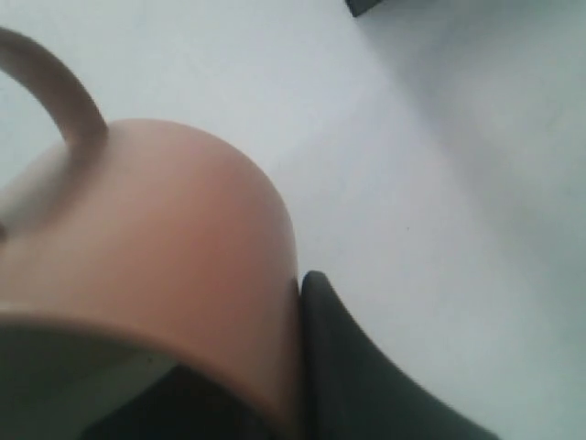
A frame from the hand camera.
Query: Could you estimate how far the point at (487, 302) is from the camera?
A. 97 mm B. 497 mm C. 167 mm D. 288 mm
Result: D
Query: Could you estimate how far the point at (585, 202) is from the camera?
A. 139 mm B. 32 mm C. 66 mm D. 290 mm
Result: D
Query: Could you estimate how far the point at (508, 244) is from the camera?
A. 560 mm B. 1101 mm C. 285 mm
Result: C
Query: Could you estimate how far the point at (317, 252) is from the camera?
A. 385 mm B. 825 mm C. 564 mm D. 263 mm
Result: D
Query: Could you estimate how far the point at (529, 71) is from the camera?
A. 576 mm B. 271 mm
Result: B
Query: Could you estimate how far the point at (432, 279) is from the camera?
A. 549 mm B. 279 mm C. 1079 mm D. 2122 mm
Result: B
